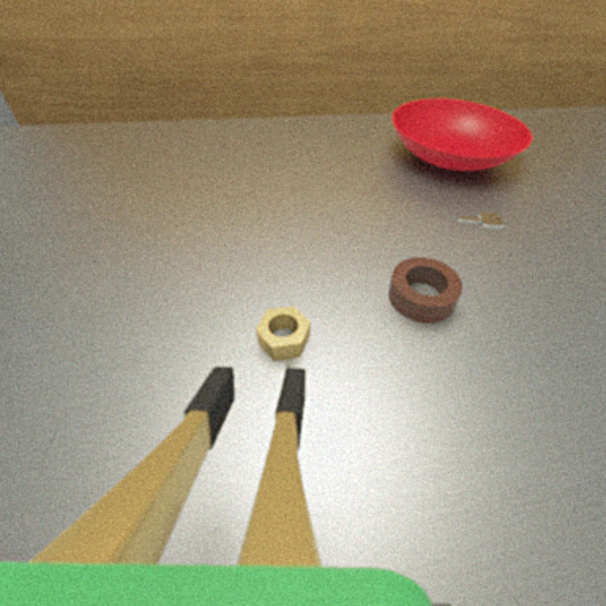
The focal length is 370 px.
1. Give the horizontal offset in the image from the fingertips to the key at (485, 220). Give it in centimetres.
Right by 18.1 cm.
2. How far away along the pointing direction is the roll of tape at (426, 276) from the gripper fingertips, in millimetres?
About 153 mm.
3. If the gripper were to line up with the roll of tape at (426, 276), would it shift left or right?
Right.
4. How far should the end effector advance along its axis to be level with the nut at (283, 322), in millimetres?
About 107 mm.
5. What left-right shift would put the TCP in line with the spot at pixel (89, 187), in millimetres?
Left by 214 mm.
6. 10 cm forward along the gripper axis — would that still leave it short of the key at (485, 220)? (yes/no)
Yes.
